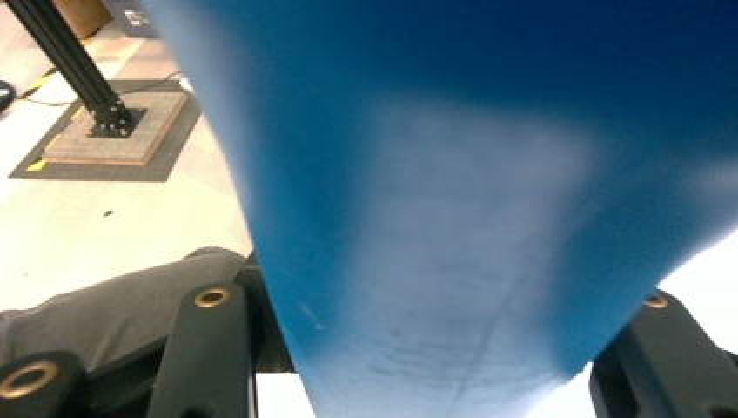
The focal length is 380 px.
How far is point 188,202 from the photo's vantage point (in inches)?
51.21

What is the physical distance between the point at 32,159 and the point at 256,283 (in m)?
1.91

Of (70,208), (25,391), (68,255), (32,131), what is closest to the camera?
(25,391)

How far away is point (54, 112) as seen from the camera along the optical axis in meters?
1.67

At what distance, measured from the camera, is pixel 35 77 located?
73.42 inches

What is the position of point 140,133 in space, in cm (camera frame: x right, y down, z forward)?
(-93.8, -31.7, 154.8)

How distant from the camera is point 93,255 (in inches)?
46.06

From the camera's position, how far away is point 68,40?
4.452 feet

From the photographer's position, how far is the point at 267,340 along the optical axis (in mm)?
82

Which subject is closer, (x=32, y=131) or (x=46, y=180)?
(x=46, y=180)

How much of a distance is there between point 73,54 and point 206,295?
1773 mm

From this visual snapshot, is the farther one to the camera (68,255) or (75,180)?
(75,180)

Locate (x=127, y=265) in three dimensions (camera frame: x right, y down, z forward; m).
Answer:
(-0.727, 0.169, 1.139)

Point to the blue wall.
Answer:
[486,201]

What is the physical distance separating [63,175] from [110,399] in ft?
5.72

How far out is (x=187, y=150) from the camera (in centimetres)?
147.4

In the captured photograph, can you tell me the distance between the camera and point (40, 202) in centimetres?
132.2

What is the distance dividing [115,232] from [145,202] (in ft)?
0.45
